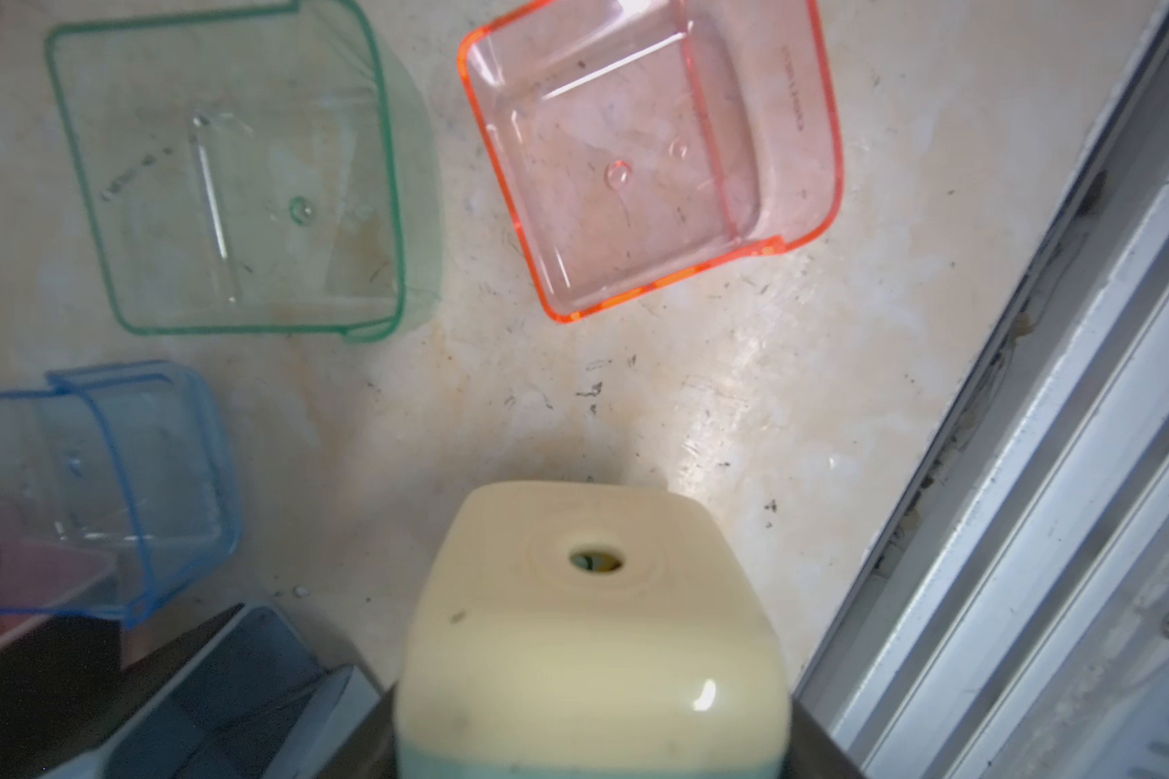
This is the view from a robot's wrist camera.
(1) What's the grasp width for the green tray @ (238, 168)?
Solution: 7.6 centimeters.
(2) depth from camera for the orange tray @ (648, 146)
Solution: 10.6 centimeters.
(3) How much is the distance from the blue tray @ (83, 486) to the green tray @ (238, 168)?
Solution: 9.0 centimeters.
(4) distance camera the green tray @ (238, 168)
Solution: 10.6 centimeters.
